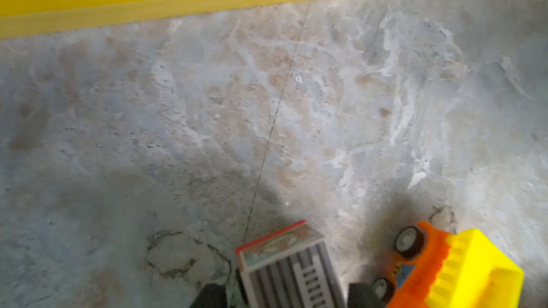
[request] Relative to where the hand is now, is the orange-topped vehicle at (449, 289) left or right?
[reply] Right
